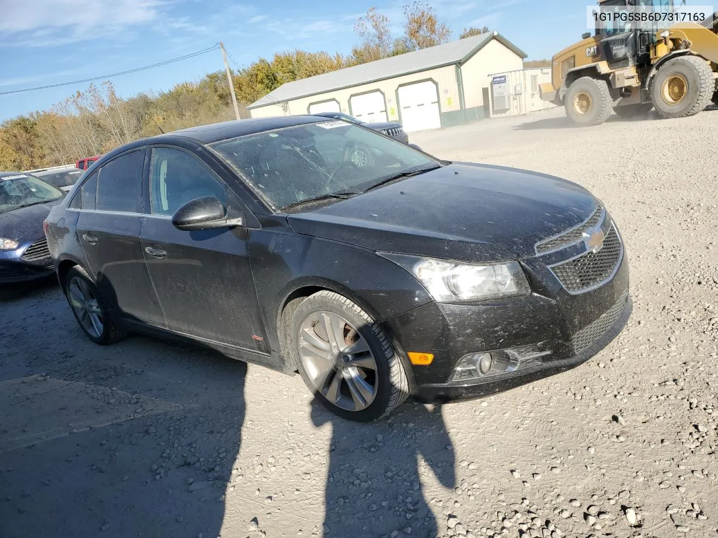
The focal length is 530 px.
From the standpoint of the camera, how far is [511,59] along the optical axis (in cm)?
3438

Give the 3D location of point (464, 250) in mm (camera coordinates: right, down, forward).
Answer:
(497, -88, 2488)

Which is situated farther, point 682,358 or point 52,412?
point 52,412

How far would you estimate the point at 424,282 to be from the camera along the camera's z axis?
246 centimetres

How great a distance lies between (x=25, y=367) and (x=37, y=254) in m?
2.86

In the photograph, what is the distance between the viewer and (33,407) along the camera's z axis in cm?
386

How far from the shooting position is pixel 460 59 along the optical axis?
29234mm

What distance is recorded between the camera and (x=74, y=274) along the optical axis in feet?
15.6

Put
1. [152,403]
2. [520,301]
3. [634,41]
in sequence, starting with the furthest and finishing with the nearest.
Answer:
[634,41]
[152,403]
[520,301]

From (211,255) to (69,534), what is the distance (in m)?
1.60

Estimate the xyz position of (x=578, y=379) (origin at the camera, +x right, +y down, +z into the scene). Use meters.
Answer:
(1.24, 0.63, 3.00)

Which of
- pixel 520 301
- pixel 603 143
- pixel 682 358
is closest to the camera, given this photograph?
pixel 520 301

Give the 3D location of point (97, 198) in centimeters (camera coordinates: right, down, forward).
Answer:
(-215, -58, 436)

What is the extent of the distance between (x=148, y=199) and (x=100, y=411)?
1505mm

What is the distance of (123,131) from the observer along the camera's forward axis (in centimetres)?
3866

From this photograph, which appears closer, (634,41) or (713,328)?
(713,328)

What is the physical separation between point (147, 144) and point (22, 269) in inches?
162

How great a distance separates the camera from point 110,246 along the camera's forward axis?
4074 millimetres

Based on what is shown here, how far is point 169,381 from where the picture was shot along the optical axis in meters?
3.88

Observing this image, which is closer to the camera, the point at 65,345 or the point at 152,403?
the point at 152,403

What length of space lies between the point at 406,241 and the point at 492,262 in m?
0.42

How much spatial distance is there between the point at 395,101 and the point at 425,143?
11.3 m

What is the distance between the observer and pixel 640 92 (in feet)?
45.6
